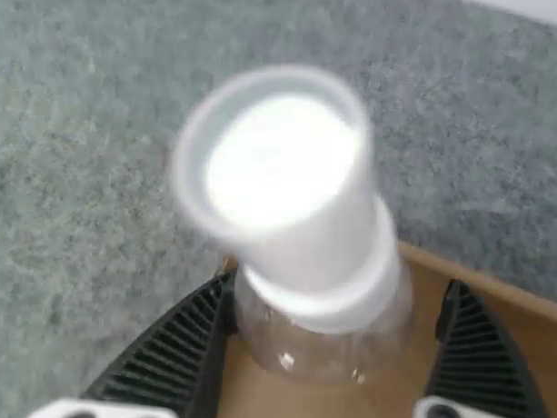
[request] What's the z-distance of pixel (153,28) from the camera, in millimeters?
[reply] Depth: 300 millimeters.
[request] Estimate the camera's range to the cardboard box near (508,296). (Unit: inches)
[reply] 5.5 inches from the camera.
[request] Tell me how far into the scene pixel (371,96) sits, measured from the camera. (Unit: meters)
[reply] That's 0.257 meters.
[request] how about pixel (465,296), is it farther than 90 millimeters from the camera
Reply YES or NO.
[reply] YES
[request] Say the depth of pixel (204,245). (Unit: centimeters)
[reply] I'd say 21.9 centimeters.
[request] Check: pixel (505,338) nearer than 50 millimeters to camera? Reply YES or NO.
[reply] NO
